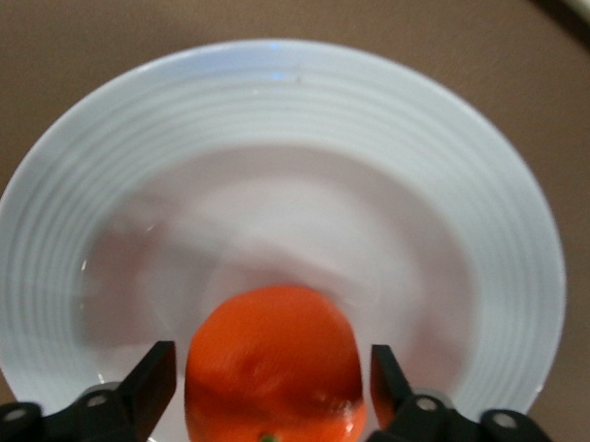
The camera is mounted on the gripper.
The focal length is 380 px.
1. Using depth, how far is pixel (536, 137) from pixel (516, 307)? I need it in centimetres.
around 6.8 centimetres
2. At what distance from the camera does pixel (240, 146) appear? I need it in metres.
around 0.128 metres
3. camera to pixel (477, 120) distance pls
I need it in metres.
around 0.116 metres
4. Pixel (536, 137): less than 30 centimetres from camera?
yes
